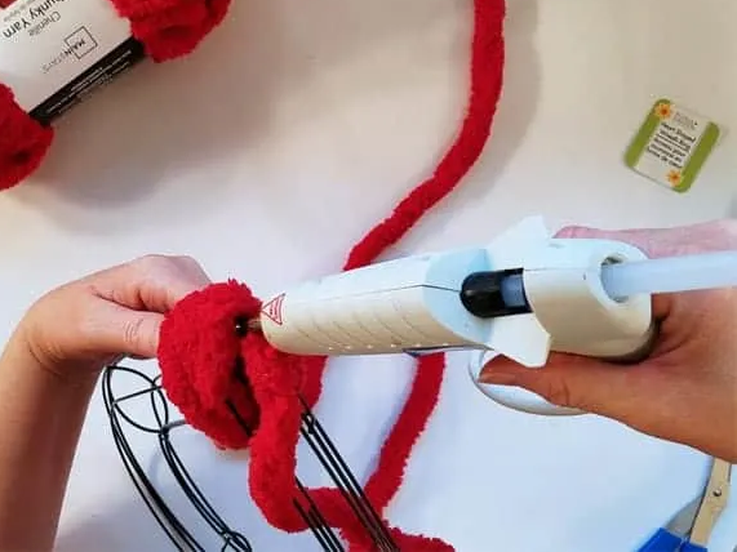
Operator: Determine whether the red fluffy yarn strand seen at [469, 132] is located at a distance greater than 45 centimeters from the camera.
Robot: Yes.
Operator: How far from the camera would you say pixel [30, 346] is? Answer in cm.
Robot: 85.7 centimeters.
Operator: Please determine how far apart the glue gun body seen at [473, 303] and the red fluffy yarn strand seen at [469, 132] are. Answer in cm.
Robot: 37.9 centimeters.
